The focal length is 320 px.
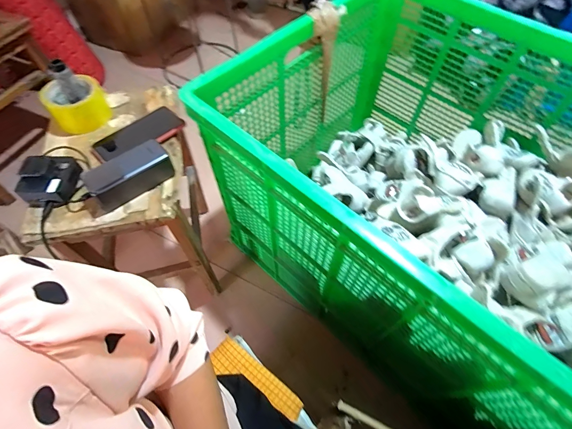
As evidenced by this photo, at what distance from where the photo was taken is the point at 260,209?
0.684 m

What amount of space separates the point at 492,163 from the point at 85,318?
2.709 feet

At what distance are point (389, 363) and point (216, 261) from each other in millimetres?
539

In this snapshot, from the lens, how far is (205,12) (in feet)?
4.989

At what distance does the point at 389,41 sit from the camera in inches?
35.23

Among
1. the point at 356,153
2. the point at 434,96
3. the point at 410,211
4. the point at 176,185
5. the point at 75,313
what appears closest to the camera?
the point at 75,313

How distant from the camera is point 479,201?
0.709m

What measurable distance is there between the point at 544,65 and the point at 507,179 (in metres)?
0.255

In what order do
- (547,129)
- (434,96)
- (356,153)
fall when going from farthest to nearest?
(356,153)
(434,96)
(547,129)

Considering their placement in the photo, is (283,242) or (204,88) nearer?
(204,88)

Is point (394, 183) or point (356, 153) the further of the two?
point (356, 153)

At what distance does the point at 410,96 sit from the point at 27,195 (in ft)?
3.167

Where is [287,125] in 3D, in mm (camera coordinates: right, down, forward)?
(4, -236, 853)

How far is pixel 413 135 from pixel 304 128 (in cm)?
37.0

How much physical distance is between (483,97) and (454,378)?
26.69 inches

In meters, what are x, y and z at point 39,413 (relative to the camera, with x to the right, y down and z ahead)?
(-0.110, 0.089, 0.143)

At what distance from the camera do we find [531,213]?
0.668 metres

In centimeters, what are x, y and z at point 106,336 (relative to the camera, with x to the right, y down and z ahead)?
(-11.1, 7.6, 19.9)

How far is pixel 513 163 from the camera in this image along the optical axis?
0.751 metres

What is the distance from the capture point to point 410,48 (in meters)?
0.878

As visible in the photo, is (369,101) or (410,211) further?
(369,101)

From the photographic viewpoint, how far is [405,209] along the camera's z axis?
67.8 centimetres

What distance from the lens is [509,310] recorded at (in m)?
0.486
